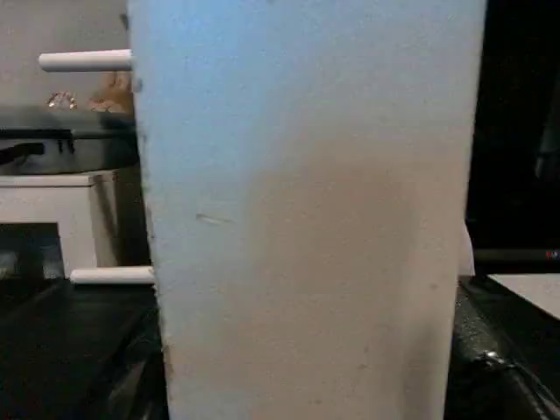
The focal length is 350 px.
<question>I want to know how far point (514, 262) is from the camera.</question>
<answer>From the viewpoint of this photo, point (514, 262) is 27.0 in away.</answer>
